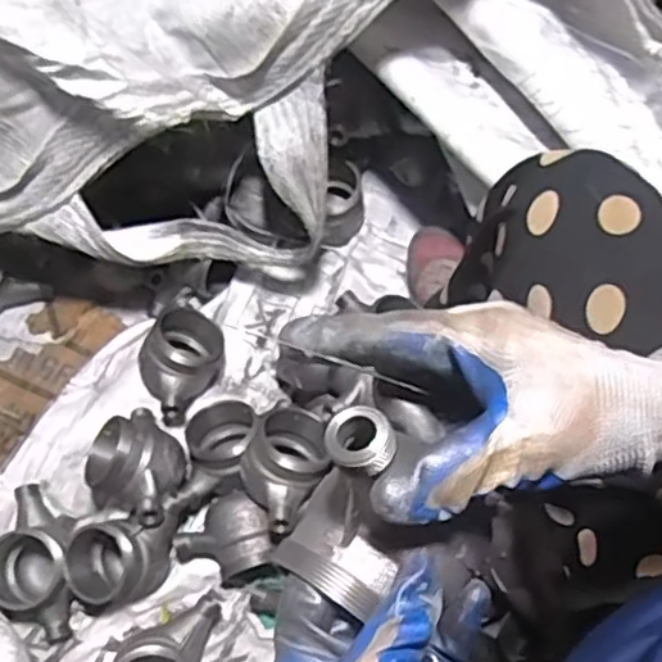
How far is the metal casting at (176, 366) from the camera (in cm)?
87.5
